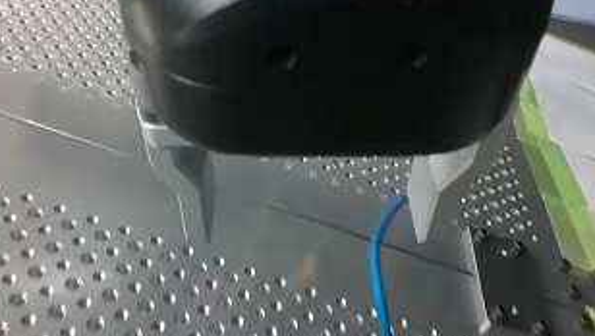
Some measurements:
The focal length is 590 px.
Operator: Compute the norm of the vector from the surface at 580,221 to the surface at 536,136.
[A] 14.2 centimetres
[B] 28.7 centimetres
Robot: [A] 14.2 centimetres
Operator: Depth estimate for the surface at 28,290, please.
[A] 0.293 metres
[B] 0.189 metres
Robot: [A] 0.293 metres
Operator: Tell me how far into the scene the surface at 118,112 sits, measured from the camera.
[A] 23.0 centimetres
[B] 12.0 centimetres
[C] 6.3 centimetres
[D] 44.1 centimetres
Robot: [D] 44.1 centimetres
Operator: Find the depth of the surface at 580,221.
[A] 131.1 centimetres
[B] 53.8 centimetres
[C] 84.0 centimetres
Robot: [B] 53.8 centimetres
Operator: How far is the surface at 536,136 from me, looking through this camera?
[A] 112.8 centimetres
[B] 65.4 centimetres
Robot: [B] 65.4 centimetres
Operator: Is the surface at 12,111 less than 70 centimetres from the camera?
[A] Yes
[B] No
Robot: [A] Yes
